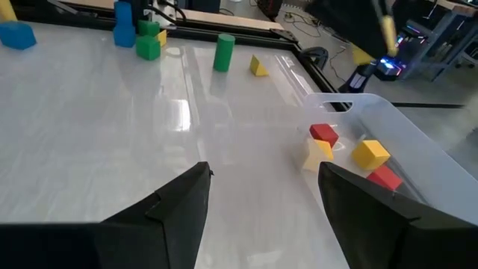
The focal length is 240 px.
Prompt: Looking at the image, how far left or right of the fingertips is the green cylinder?
Response: Close to 0.040 m to the left.

Prompt: pointing line of jaws within 0.01 m of the yellow wedge
Response: no

Prompt: Along the approach axis, how far is the green cylinder ahead of the jaws?
Response: About 0.372 m.

